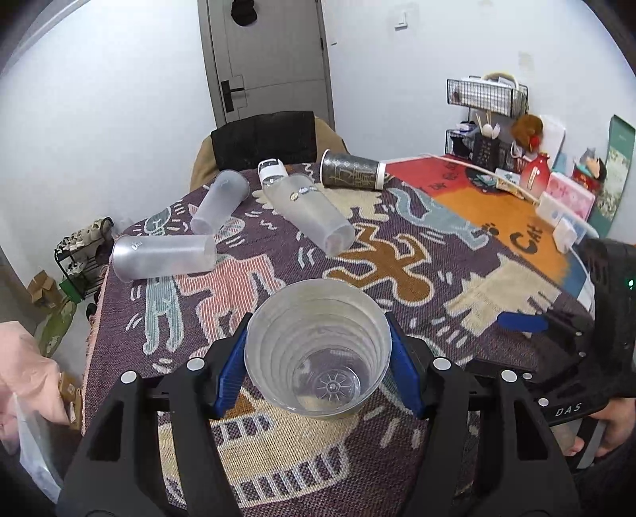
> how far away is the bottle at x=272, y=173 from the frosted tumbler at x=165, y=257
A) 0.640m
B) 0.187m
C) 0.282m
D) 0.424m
C) 0.282m
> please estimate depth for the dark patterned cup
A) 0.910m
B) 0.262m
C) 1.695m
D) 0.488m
D) 0.488m
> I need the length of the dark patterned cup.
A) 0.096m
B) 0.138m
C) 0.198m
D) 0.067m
B) 0.138m
